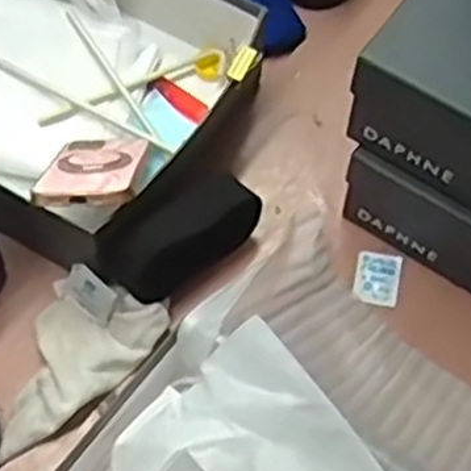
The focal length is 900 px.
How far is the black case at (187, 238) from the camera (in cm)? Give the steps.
Edge pixels: (104, 281), (243, 185)
Physical size ≈ 13.4 cm
Apparent size = √((243 - 104)² + (281 - 185)²) = 169 px
Depth = focal length · physical size / apparent size = 900 · 13.4 / 169 = 71.4 cm
